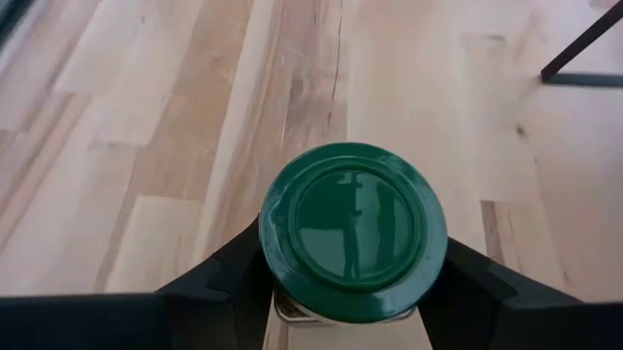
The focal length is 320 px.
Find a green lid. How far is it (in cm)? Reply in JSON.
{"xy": [352, 228], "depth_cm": 7.2}
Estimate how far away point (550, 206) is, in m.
0.207
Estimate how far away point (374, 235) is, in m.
0.071
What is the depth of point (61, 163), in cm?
20.8
